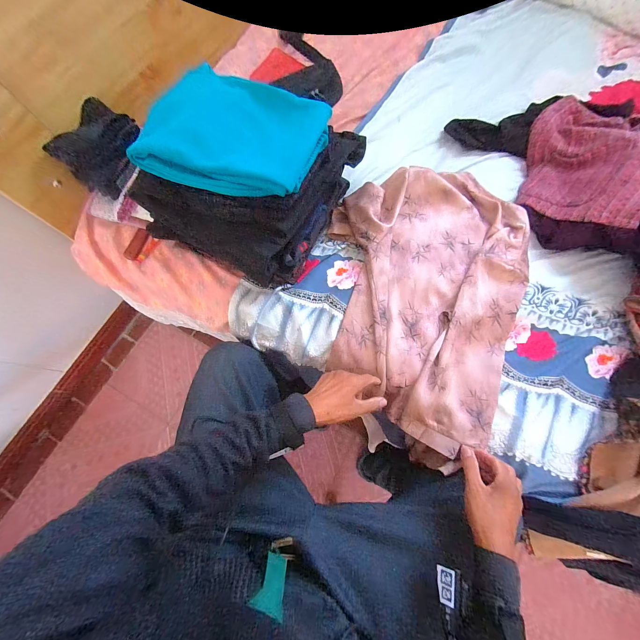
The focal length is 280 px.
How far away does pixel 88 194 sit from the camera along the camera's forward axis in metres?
0.613

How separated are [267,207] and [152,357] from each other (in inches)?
32.99

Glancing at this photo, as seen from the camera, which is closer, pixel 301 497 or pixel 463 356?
pixel 301 497

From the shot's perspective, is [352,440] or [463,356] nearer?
[463,356]

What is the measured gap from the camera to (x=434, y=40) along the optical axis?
0.829 m

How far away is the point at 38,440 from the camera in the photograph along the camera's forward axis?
95.0 centimetres

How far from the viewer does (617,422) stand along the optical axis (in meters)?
0.531

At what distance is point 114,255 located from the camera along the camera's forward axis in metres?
0.648

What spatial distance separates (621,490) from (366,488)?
2.070ft

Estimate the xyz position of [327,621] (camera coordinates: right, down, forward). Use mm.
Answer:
(10, 385, 357)

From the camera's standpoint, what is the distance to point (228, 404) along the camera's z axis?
1.706 feet

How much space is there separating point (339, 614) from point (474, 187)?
817mm

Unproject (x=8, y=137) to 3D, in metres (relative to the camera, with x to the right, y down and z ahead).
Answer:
(-0.535, -0.314, 0.480)

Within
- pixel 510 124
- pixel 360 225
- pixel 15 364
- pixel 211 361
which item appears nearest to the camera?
pixel 211 361

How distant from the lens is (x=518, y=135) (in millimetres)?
690

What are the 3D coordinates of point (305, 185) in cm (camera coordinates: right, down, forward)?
(-2.7, -24.5, 50.8)

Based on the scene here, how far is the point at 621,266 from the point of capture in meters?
0.583

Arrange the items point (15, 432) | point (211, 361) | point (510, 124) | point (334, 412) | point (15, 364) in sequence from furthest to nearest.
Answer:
point (15, 432) → point (15, 364) → point (510, 124) → point (211, 361) → point (334, 412)

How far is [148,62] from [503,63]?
0.937 m

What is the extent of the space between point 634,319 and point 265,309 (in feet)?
2.435

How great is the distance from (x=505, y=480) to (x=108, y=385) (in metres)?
1.214

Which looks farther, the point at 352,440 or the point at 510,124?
the point at 352,440

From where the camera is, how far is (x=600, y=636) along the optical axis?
2.645ft
